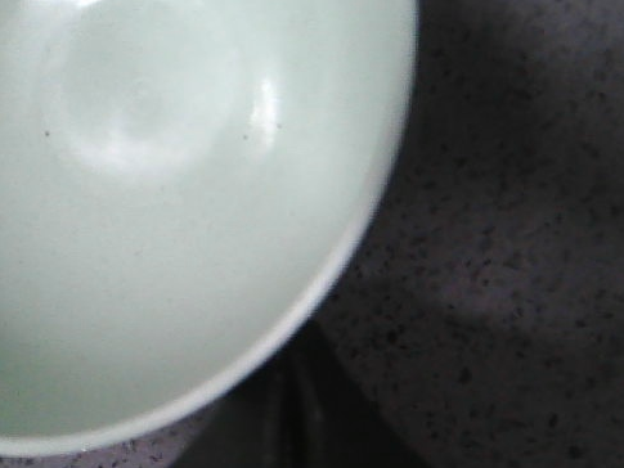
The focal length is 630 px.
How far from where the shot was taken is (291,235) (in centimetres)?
12.0

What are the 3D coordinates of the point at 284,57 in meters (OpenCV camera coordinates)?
(-0.006, -0.038, 0.135)

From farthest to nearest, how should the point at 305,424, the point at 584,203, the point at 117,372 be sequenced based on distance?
the point at 584,203, the point at 117,372, the point at 305,424

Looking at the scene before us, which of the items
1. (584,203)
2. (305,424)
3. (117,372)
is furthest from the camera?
(584,203)

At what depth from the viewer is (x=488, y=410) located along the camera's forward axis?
14.5 centimetres

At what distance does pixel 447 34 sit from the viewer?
14.4 centimetres

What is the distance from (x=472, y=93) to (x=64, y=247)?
98 mm

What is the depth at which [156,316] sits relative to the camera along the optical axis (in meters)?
0.126

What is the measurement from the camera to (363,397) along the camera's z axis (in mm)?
89

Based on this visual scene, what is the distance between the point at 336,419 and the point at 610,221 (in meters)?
0.088

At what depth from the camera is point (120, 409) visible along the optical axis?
0.338 feet

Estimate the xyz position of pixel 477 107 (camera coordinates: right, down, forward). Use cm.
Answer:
(3.7, -2.9, 14.3)

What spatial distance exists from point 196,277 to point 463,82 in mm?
74

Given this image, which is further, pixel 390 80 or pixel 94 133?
pixel 94 133

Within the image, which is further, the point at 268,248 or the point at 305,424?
the point at 268,248

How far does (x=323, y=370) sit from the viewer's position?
0.095 metres

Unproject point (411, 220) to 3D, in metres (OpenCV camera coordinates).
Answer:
(0.023, -0.003, 0.147)

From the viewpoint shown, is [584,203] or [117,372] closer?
[117,372]

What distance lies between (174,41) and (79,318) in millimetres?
66

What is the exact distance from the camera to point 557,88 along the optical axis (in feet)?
0.461

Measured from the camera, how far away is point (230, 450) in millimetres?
76

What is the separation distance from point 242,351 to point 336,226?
25 millimetres

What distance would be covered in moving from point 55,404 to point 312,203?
57mm
